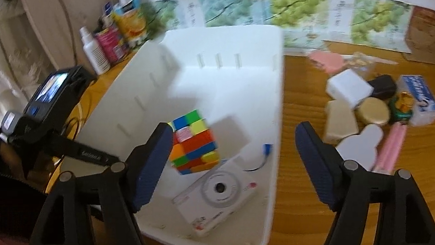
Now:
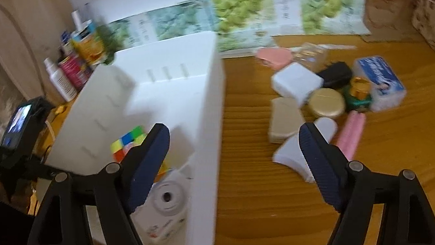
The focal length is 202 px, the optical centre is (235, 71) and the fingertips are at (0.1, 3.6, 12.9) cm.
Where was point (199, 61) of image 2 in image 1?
[257, 53]
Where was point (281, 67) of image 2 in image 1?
[336, 72]
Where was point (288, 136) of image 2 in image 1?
[342, 138]
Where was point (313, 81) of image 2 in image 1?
[365, 90]
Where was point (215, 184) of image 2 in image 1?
[274, 178]
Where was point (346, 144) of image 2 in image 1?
[390, 151]
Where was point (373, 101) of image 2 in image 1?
[412, 116]
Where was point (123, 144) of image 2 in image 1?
[175, 127]
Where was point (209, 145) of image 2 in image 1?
[268, 138]
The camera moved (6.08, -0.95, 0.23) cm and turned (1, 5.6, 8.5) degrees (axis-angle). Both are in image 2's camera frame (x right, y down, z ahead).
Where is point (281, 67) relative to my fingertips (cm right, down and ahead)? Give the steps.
In image 1: (336, 72)
Lens distortion: too large to triangulate
Depth by eye: about 34.2 cm
Right of the camera: about 8.0 cm
Down from the camera: about -0.6 cm
Offset = (right, down, depth) - fingertips = (8.0, -0.6, 34.2) - (0.1, 3.6, 12.9) = (7.9, -4.2, 21.3) cm
Between the fingers? no
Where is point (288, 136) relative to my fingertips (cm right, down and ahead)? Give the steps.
In image 1: (342, 138)
Lens distortion: too large to triangulate
Depth by eye: about 22.8 cm
Right of the camera: about 6.4 cm
Down from the camera: about 7.8 cm
Offset = (right, down, depth) - fingertips = (6.4, 7.8, 22.8) - (0.1, 3.6, 12.9) = (6.3, 4.2, 9.9) cm
Between the fingers? no
